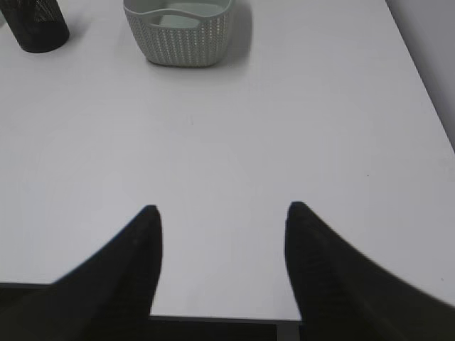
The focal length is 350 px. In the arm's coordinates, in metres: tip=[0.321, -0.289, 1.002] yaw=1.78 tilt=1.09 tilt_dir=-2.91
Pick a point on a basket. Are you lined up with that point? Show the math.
Basket: at (186, 39)
Where the gripper would land if it went straight down: below the picture
Error right in the picture ~ -0.050 m
Error up in the picture ~ 0.361 m
Picture right, in the arm's axes = (cos(yaw), sin(yaw)) = (cos(1.78), sin(1.78)) = (-0.208, 0.978)
Picture up, in the arm's axes = (-sin(yaw), cos(yaw)) = (-0.978, -0.208)
Move = error right * picture right + error up * picture up = -0.050 * (-0.208, 0.978) + 0.361 * (-0.978, -0.208) = (-0.343, -0.124) m
Goal = tip + move = (0.321, -0.289) + (-0.343, -0.124) = (-0.022, -0.413) m
Distance to move = sqrt((-0.343)**2 + (-0.124)**2) = 0.365 m
Lined up (within 0.02 m)? 0.365 >= 0.02, so no
